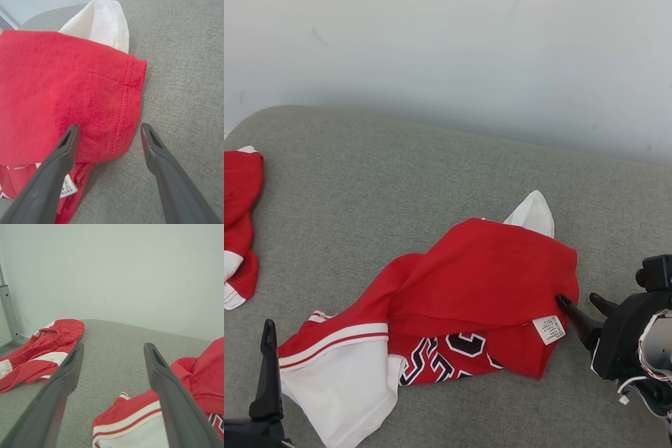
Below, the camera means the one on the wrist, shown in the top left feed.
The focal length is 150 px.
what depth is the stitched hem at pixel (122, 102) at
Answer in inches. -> 4.8 in
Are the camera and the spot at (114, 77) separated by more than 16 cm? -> no
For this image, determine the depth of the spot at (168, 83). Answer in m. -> 0.134 m
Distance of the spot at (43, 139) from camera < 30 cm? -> yes
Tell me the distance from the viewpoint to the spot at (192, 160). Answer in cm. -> 9.9 cm
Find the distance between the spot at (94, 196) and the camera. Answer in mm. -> 116 mm
